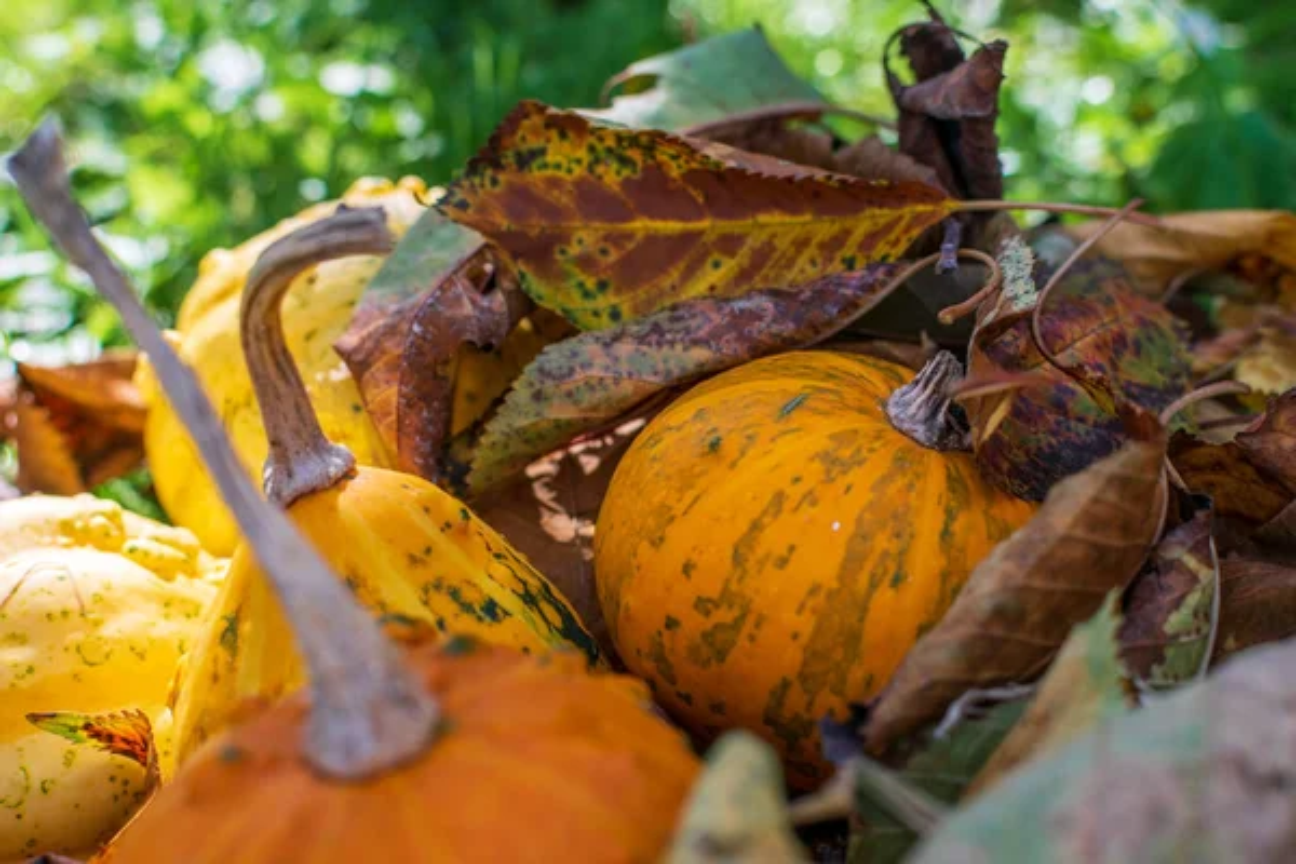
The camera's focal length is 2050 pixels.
farther from camera: the withered leaf at (666, 214) or the small bumpy gourd at (348, 525)? Format: JSON -> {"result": "withered leaf"}
farther from camera: the surface at (940, 387) or the surface at (1184, 716)? Format: JSON -> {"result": "surface at (940, 387)"}
farther from camera: the surface at (988, 68) or the orange pumpkin at (789, 543)? Format: JSON -> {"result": "surface at (988, 68)"}
Please tell me the depth of the surface at (152, 675) as seen from the camera. (Unit: m) Format: JSON -> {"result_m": 0.418}
In the actual world, the orange pumpkin at (789, 543) is how far from the withered leaf at (666, 214) in m? Format: JSON -> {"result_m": 0.090}
